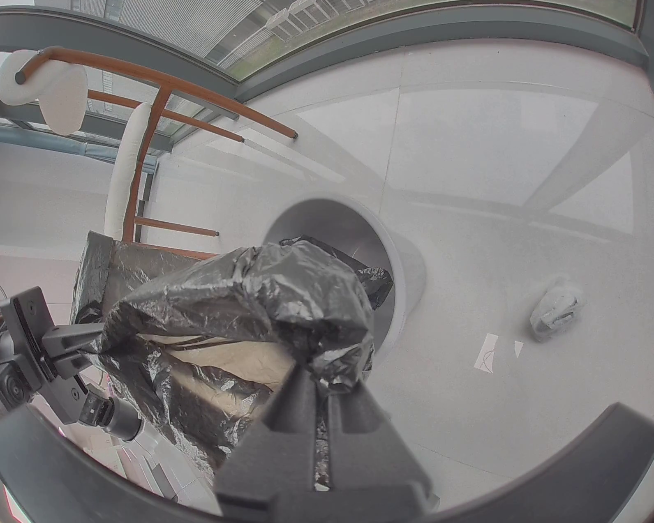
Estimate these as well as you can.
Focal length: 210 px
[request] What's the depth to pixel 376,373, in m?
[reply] Around 0.438 meters.
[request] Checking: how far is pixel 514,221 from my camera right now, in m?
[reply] Somewhere near 0.284 meters.
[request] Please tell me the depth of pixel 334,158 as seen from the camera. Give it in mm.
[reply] Close to 502 millimeters.
